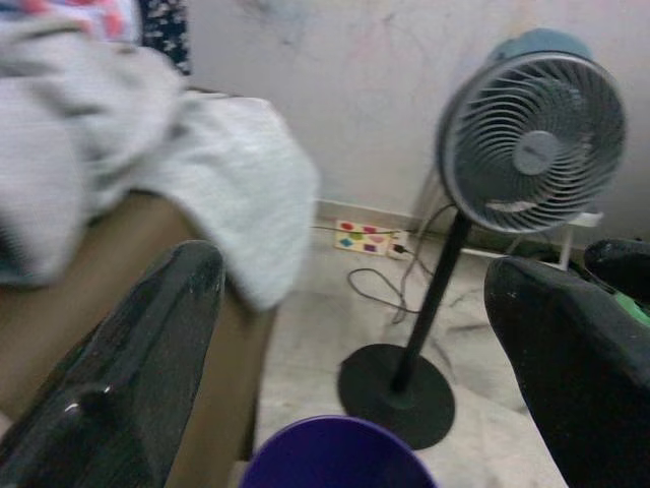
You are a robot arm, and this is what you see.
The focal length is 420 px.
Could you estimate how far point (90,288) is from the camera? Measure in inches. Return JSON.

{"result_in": 6.6}

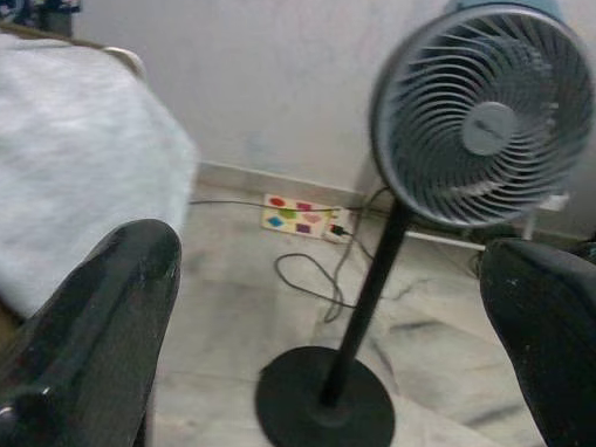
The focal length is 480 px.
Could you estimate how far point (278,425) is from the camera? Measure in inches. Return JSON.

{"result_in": 35.4}

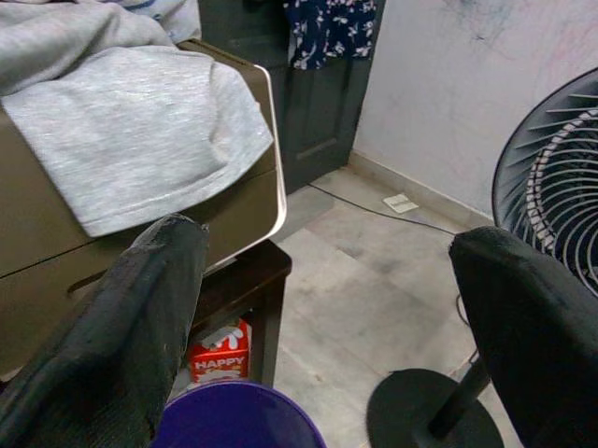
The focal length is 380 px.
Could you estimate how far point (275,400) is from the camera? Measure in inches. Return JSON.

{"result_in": 22.0}

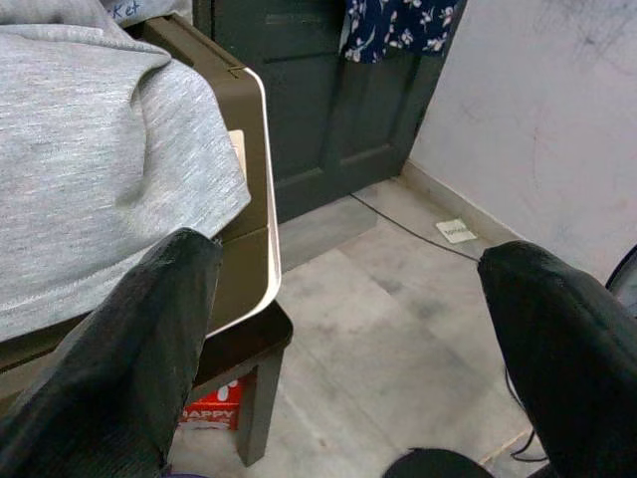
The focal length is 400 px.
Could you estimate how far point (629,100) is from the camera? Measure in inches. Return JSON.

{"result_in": 36.7}

